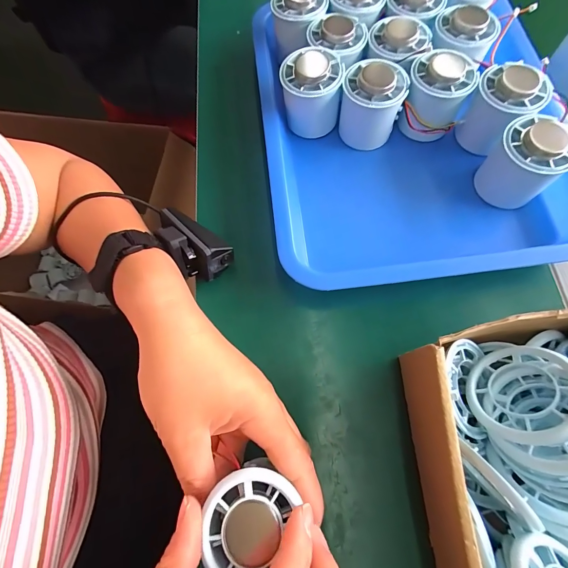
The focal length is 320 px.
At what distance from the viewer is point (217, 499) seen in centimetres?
17.3

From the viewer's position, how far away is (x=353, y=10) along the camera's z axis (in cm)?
29.8

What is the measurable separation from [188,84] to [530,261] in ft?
2.357

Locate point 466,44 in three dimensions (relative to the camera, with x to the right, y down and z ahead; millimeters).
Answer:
(159, -208, 276)

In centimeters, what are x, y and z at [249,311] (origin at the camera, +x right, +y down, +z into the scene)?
(-2.9, 2.3, 27.1)

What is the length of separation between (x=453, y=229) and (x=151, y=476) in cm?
42.3

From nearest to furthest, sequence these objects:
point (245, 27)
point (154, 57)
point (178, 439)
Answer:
point (178, 439) → point (245, 27) → point (154, 57)

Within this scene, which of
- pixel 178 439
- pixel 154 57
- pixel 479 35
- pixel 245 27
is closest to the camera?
pixel 178 439

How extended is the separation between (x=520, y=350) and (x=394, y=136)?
218 millimetres

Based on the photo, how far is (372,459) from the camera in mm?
224

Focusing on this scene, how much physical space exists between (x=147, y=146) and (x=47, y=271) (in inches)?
24.54

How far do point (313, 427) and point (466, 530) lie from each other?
0.349ft

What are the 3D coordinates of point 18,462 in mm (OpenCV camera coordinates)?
(-146, 98, 175)

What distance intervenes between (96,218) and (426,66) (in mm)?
313

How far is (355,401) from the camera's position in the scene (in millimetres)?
238

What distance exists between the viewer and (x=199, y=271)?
25.5cm

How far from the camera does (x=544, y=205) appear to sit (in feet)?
0.894

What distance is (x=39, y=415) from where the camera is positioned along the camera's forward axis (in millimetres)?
192

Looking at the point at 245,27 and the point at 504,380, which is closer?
the point at 504,380

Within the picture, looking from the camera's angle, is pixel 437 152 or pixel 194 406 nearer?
pixel 194 406

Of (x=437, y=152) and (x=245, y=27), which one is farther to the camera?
(x=245, y=27)

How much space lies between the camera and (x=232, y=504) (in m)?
0.173

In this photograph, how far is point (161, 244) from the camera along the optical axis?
9.39 inches
